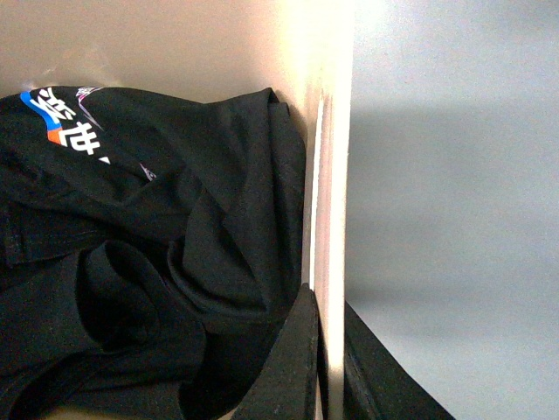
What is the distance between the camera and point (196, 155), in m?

0.214 m.

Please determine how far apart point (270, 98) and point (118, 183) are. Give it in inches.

4.9 in.

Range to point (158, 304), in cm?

24.5 cm.

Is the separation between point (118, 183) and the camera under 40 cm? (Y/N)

Y.

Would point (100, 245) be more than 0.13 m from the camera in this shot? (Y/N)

Y.

